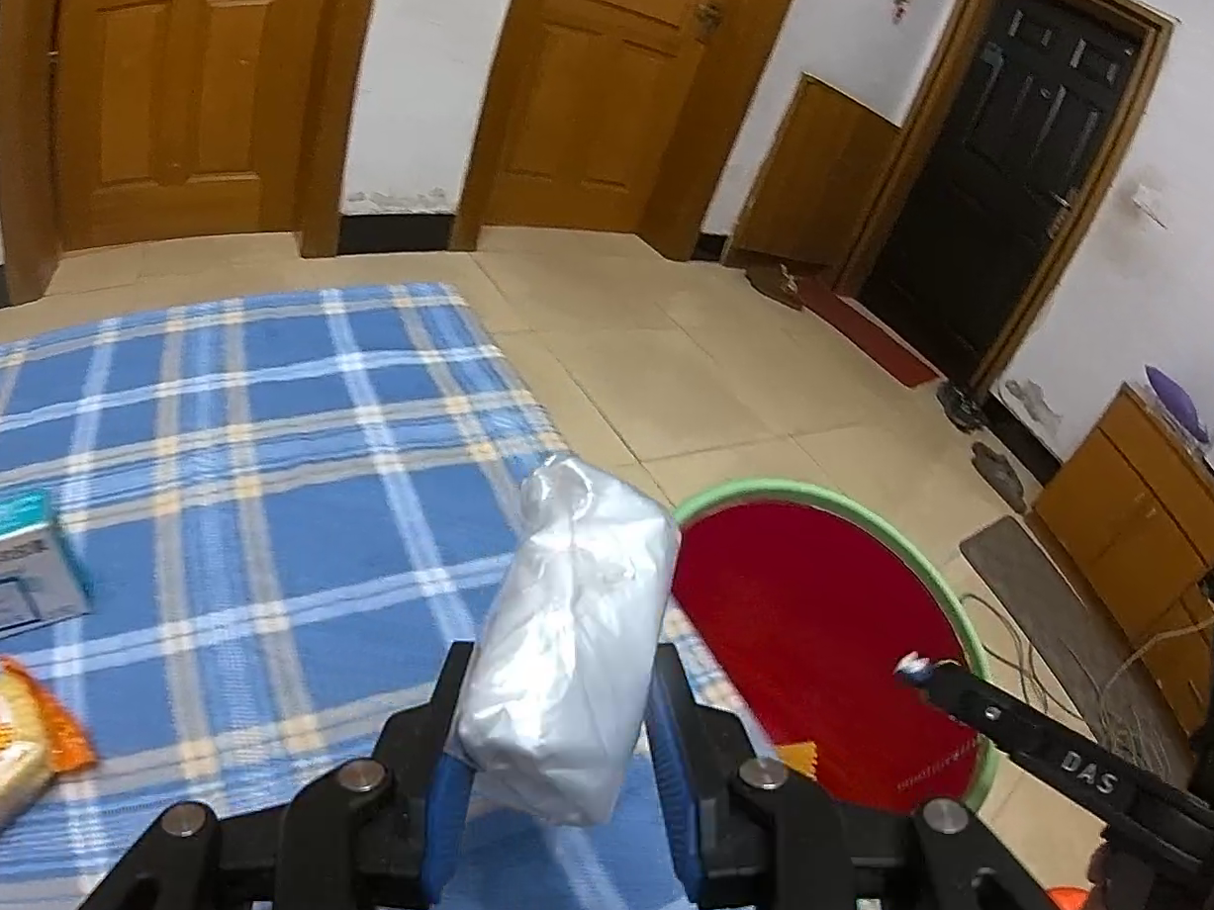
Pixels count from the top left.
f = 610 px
Give the pixel coordinates of a blue plaid table. If something is missing from the image, reply absent.
(233, 464)
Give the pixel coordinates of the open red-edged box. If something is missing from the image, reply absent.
absent
